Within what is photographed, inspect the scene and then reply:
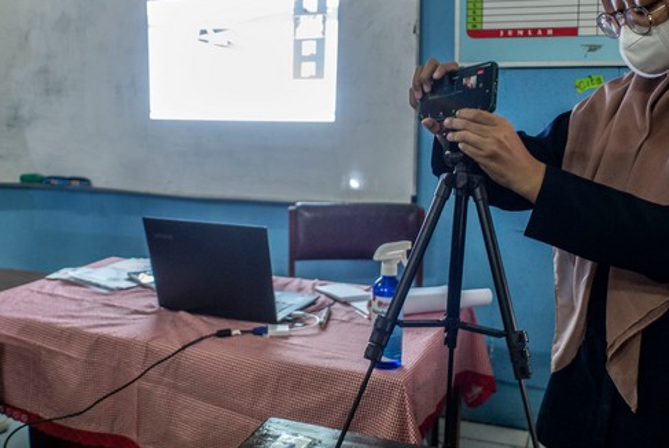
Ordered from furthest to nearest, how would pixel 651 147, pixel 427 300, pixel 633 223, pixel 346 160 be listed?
pixel 346 160 → pixel 427 300 → pixel 651 147 → pixel 633 223

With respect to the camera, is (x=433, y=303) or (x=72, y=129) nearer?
(x=433, y=303)

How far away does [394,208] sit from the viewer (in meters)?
2.43

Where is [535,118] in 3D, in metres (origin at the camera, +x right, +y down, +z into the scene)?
(0.79, -0.41, 2.49)

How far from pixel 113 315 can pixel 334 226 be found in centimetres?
93

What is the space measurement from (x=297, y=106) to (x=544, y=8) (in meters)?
1.09

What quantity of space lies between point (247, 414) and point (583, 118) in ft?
3.10

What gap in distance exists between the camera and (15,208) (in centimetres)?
353

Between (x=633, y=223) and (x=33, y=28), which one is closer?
(x=633, y=223)

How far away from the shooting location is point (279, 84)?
2821mm

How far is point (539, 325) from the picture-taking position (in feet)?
8.54

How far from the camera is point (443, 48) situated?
2593 mm

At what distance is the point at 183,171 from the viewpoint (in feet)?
10.1

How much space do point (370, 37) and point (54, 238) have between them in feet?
6.63

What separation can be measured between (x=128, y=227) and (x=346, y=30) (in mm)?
1487

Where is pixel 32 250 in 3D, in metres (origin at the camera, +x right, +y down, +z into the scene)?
(-1.64, 0.14, 3.53)

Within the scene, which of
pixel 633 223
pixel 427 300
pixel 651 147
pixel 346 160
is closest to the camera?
pixel 633 223

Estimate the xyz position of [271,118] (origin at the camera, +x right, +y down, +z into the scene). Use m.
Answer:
(-0.28, -0.47, 2.87)

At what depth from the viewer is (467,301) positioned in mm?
1656

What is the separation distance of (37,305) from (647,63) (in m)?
1.66

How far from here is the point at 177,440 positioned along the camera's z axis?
5.00 ft

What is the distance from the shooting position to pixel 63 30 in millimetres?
3193

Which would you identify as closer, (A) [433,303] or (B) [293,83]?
(A) [433,303]
